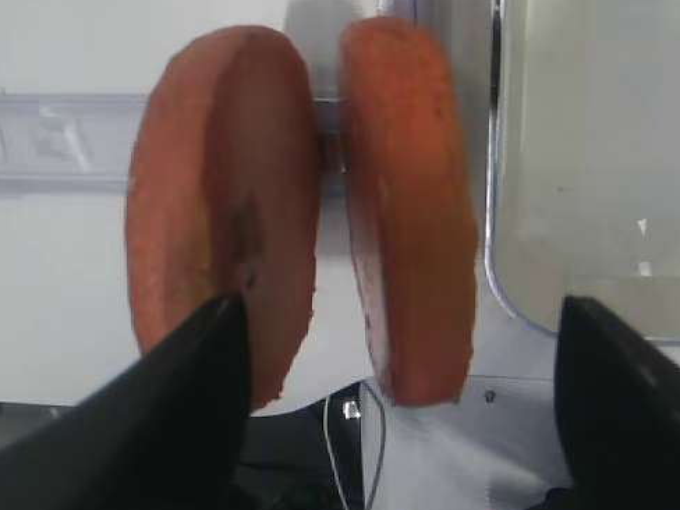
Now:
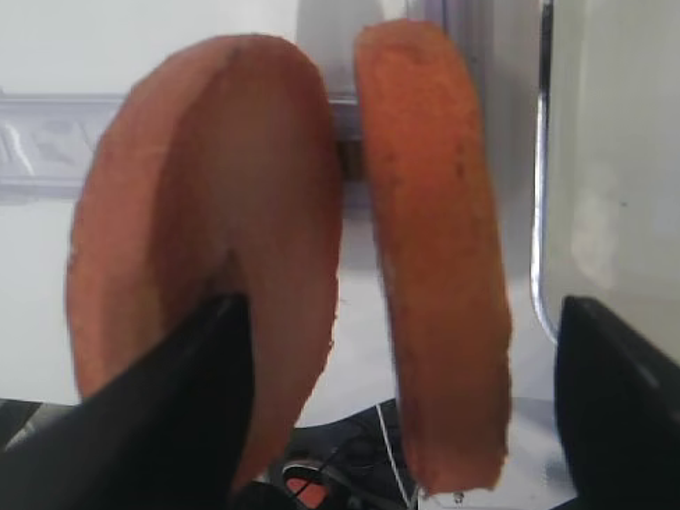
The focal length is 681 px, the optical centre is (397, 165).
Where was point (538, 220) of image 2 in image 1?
[489, 200]
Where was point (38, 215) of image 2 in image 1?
[28, 209]
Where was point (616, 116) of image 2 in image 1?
[553, 111]
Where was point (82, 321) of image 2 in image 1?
[136, 237]
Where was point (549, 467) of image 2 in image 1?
[493, 489]
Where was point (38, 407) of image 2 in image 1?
[7, 408]
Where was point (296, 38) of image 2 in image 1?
hidden
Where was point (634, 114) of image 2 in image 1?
[567, 110]
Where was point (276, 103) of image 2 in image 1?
[278, 84]
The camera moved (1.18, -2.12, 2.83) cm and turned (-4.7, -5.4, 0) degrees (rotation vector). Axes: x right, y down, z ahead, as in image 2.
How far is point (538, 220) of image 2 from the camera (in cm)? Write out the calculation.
Same point in image 1: (489, 200)
Lens distortion: small
With the camera's turn undone = (489, 200) rotated by (4.7, 5.4, 0) degrees = (555, 144)
Shift in y = 144 - 220 = -76 px
Pixels from centre = 144 - 165 = -21 px
Depth = (focal length * move down - pixels from centre * move ahead) / shift = (681 * (-2.12) - (-21) * 2.83) / (-76) = (-1443.72 - (-59.43)) / (-76) = -1384.29 / (-76) = 18.2 cm
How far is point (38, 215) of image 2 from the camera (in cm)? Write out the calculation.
Same point in image 1: (28, 209)
Lens distortion: small
With the camera's turn undone = (28, 209) rotated by (4.7, 5.4, 0) degrees = (108, 152)
Shift in x = 108 - 38 = 70 px
Pixels from centre = 108 - 397 = -289 px
Depth = (focal length * move right - pixels from centre * move ahead) / shift = (681 * 1.18 - (-289) * 2.83) / 70 = (803.58 - (-817.87)) / 70 = 1621.45 / 70 = 23.2 cm
